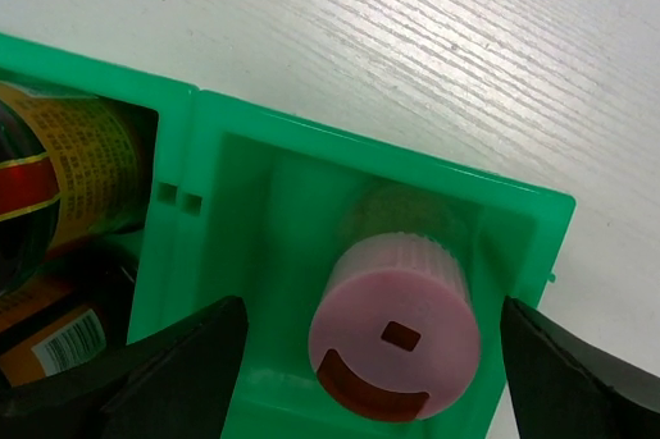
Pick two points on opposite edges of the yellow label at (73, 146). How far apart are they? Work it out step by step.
Actual size ≈ 4.9 cm
Edge pixels: (49, 88), (109, 231)
Apparent size = √((109 - 49)² + (231 - 88)²) = 155 px
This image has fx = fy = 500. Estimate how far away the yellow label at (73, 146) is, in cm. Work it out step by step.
Depth = focal length × actual size / apparent size = 500 × 4.9 / 155 = 15.8 cm
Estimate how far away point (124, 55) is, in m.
0.220
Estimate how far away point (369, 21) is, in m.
0.214
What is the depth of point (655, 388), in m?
0.083
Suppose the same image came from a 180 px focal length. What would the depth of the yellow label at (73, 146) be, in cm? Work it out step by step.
Depth = focal length × actual size / apparent size = 180 × 4.9 / 155 = 5.7 cm
